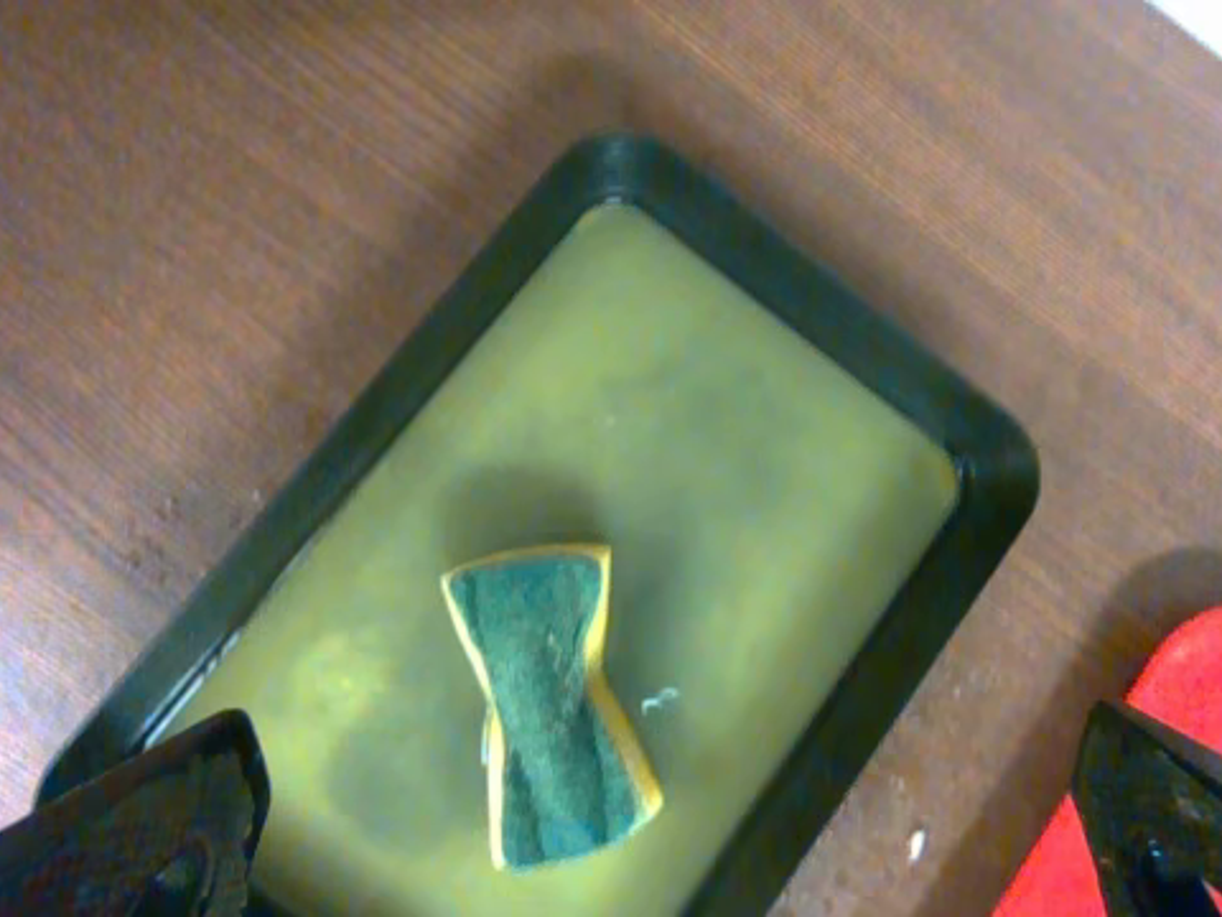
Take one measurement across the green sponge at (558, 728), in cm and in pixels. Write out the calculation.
Actual span ≈ 9.3 cm
Edges: (526, 551), (582, 854)
Apparent span = √((582 − 526)² + (854 − 551)²) = 308 px
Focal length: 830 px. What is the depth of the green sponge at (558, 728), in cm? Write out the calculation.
Distance from the camera = focal length × actual span ÷ apparent span = 830 × 9.3 ÷ 308 = 25.1 cm
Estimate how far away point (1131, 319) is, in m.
0.331
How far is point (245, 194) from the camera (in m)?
0.288
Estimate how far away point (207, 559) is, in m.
0.270
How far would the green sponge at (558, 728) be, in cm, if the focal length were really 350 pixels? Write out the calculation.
Distance from the camera = focal length × actual span ÷ apparent span = 350 × 9.3 ÷ 308 = 10.6 cm
